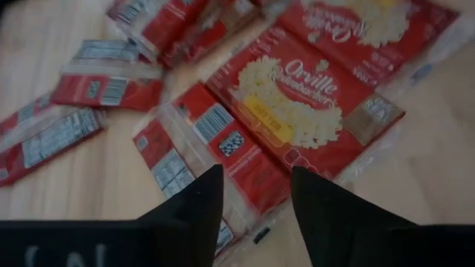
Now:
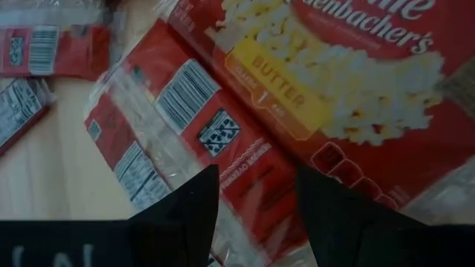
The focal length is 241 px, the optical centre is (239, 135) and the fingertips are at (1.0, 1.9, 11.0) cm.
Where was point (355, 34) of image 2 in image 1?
[305, 97]
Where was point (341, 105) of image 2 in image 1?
[298, 129]
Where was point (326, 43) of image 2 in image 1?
[291, 100]
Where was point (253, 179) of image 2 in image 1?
[250, 169]
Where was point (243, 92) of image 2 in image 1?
[247, 122]
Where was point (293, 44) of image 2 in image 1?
[276, 99]
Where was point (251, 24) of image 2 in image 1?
[254, 89]
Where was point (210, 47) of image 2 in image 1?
[229, 97]
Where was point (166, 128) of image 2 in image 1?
[198, 141]
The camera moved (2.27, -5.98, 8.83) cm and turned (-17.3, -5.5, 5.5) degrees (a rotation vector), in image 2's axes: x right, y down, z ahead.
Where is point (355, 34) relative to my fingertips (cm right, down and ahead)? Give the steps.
Match in image 1: (305, 97)
Lens distortion: small
With the camera's turn undone = (305, 97) rotated by (17.3, 5.5, -5.5) degrees = (331, 5)
Shift in y = 5 − 34 = -29 px
Pixels from centre = 5 − 135 = -130 px
Depth = (focal length × move down − pixels from centre × move ahead) / shift = (241 × (-5.98) − (-130) × 8.83) / (-29) = (-1441.18 − (-1147.9)) / (-29) = -293.28 / (-29) = 10.1 cm
Right of the camera = (x − centre x) × depth / focal length = (355 − 239) × 10.1 / 241 = 4.9 cm
Down from the camera = (y − centre y) × depth / focal length = (34 − 135) × 10.1 / 241 = -4.2 cm
From the fingertips = (right, down, depth) − fingertips = (4.9, -4.2, 10.1) − (1.0, 1.9, 11.0) = (3.9, -6.1, -0.9) cm
Between the fingers? no
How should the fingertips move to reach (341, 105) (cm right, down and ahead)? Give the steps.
Match in image 1: (298, 129)
Lens distortion: small
With the camera's turn undone = (298, 129) rotated by (17.3, 5.5, -5.5) degrees = (323, 44)
Shift in y = 44 − 105 = -61 px
Pixels from centre = 44 − 135 = -91 px
Depth = (focal length × move down − pixels from centre × move ahead) / shift = (241 × (-5.98) − (-91) × 8.83) / (-61) = (-1441.18 − (-803.53)) / (-61) = -637.65 / (-61) = 10.5 cm
Right of the camera = (x − centre x) × depth / focal length = (341 − 239) × 10.5 / 241 = 4.4 cm
Down from the camera = (y − centre y) × depth / focal length = (105 − 135) × 10.5 / 241 = -1.3 cm
From the fingertips = (right, down, depth) − fingertips = (4.4, -1.3, 10.5) − (1.0, 1.9, 11.0) = (3.4, -3.2, -0.5) cm
Between the fingers? no
